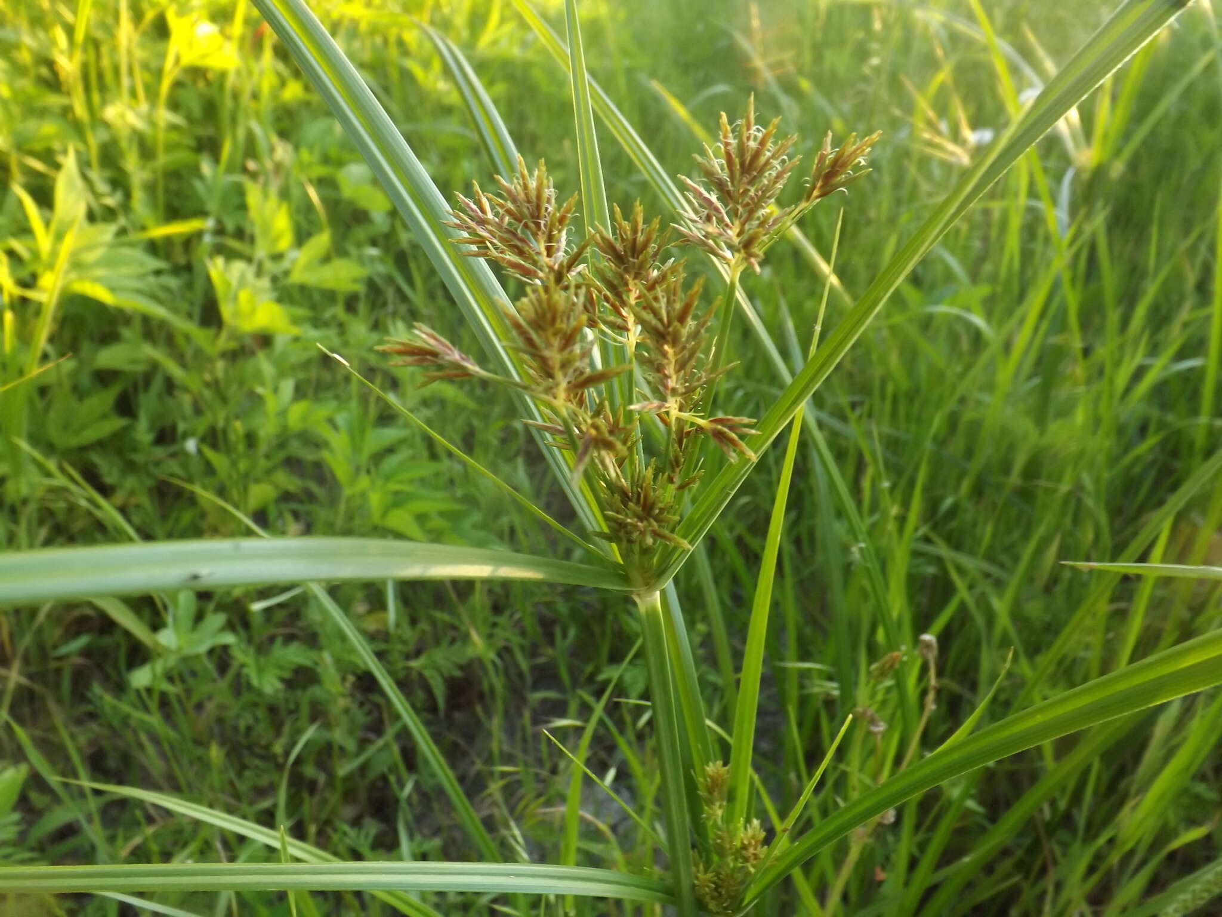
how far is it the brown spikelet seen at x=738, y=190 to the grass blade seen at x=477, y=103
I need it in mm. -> approximately 126 mm
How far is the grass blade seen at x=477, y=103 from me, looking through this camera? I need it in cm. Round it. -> approximately 32 cm
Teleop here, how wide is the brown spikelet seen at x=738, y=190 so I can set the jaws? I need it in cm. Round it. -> approximately 2 cm
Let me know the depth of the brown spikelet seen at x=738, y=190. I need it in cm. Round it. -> approximately 22 cm
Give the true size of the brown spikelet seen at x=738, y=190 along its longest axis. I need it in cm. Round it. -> approximately 3 cm
